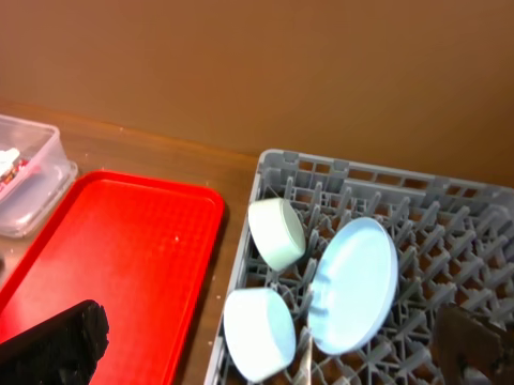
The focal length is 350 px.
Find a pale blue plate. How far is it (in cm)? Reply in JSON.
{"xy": [356, 277], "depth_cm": 49.7}
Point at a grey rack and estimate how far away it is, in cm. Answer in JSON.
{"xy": [460, 225], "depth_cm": 66.9}
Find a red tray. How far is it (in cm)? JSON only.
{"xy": [120, 249], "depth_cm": 60.7}
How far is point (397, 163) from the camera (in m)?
0.71
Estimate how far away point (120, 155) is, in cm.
75.7
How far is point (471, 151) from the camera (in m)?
0.65
